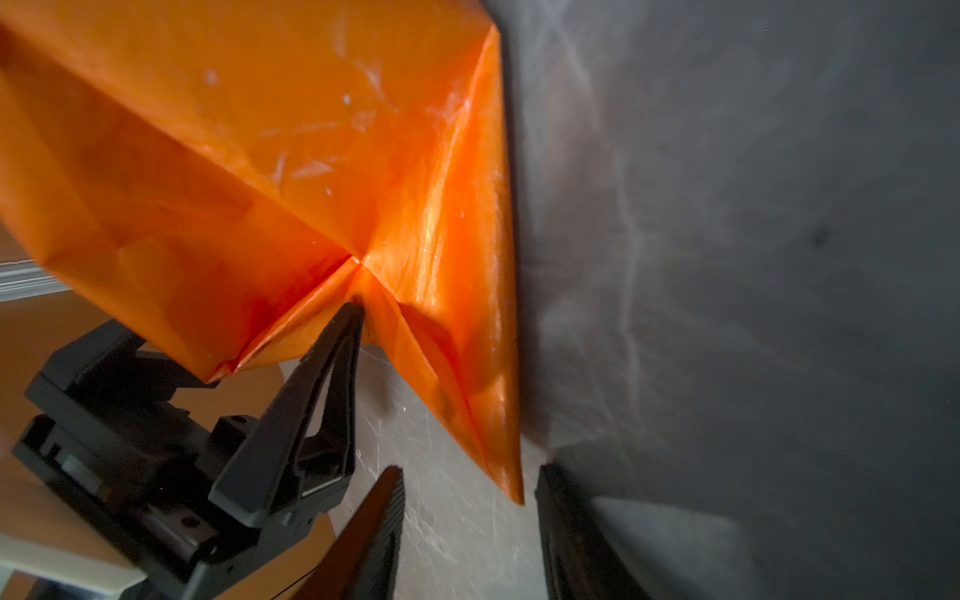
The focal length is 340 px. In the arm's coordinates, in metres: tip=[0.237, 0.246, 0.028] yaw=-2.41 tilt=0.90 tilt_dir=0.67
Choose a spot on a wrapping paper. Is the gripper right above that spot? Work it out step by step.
Wrapping paper: at (255, 159)
Spot straight below the gripper: (489, 471)
Gap right in the picture ≈ -0.043 m
Gap up in the picture ≈ 0.081 m
Picture right, in the arm's axes = (cos(yaw), sin(yaw)) = (cos(-2.41), sin(-2.41)) = (-0.744, -0.668)
Picture up, in the arm's axes = (-sin(yaw), cos(yaw)) = (0.668, -0.744)
Move = gap right * picture right + gap up * picture up = -0.043 * (-0.744, -0.668) + 0.081 * (0.668, -0.744) = (0.086, -0.032) m
Goal = tip + move = (0.237, 0.246) + (0.086, -0.032) = (0.323, 0.214) m
Length of the move = sqrt(0.086^2 + (-0.032)^2) = 0.092 m
Lined up (within 0.02 m)? 0.092 >= 0.02, so no
